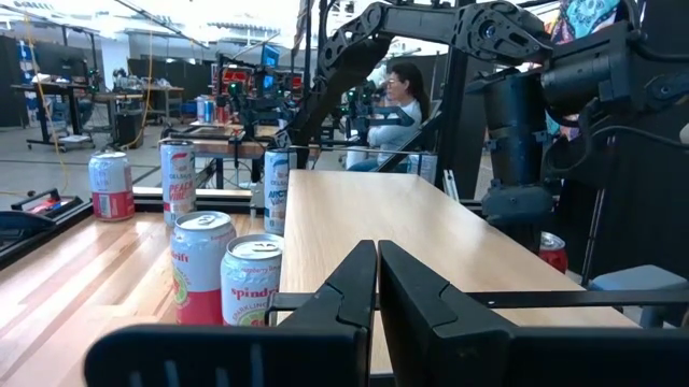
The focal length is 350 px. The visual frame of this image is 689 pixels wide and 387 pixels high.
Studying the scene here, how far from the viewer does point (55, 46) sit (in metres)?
4.446

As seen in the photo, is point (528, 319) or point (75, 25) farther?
point (75, 25)

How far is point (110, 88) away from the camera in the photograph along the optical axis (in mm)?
4718

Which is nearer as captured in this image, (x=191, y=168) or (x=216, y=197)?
(x=191, y=168)

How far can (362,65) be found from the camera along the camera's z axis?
0.543 metres

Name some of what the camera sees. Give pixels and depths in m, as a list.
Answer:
- shelf (361, 210): 0.350 m

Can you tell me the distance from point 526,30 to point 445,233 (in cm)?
21.5

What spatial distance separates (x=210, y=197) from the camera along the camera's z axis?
0.792 meters

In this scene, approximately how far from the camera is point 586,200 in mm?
2367

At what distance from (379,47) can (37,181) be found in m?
4.600

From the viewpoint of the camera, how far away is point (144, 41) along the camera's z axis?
449.7 centimetres

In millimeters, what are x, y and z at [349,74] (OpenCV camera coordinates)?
(4, -195, 554)

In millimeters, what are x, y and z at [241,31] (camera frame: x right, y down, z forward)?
(-1277, -2007, 4203)

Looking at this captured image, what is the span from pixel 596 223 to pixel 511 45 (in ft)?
8.156

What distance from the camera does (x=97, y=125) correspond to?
5167 millimetres

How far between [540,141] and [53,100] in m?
6.278

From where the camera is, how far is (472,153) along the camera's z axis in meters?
3.562
